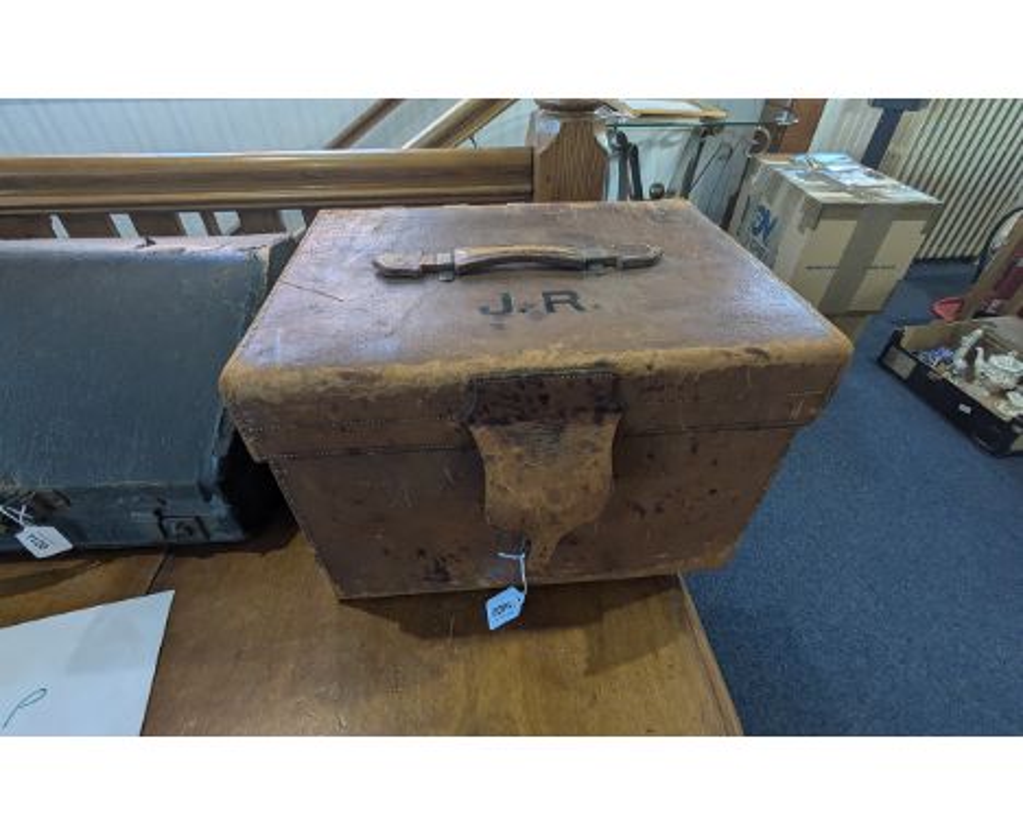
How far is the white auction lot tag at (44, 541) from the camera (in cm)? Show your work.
Edge pixels: (19, 542), (71, 542)
True span ≈ 5.7 cm
Span in the image = 71 - 19 = 52 px
Focal length ≈ 480 px
Distance = focal length × true span / span in the image = 480 × 5.7 / 52 = 52.6 cm
